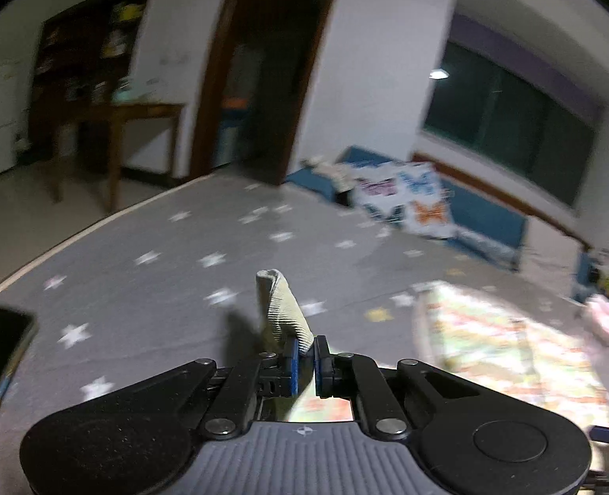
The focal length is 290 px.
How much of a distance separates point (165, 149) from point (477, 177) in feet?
8.578

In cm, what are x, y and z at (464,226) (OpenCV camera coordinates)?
(107.5, -16.2, 175.3)

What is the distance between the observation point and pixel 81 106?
1365 mm

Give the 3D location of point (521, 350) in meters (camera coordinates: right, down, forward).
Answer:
(0.293, 0.131, 0.294)

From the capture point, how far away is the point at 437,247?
1.818 ft

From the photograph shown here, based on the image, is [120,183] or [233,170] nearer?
[120,183]

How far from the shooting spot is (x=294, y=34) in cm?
305.1

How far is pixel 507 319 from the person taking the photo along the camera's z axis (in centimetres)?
36.0

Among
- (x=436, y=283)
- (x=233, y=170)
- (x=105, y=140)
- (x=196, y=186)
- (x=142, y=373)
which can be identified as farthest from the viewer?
(x=233, y=170)

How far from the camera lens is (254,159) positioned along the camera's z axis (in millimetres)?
3662

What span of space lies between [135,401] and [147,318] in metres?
0.179

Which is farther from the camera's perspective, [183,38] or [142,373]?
[183,38]

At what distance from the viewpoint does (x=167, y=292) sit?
0.250 m

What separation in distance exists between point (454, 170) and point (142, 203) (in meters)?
2.197

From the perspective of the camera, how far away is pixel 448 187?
1722 millimetres

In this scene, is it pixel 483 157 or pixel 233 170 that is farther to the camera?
pixel 233 170

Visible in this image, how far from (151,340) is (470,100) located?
288.8 cm

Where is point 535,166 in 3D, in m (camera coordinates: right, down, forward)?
(2.262, -0.854, 2.138)

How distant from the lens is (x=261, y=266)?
0.331 metres

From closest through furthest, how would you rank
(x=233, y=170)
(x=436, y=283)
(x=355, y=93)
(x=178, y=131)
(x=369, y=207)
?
(x=436, y=283)
(x=369, y=207)
(x=355, y=93)
(x=178, y=131)
(x=233, y=170)

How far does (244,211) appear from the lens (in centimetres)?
46.3

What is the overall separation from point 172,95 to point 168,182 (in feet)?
2.476

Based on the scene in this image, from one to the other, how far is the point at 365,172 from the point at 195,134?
139.3cm
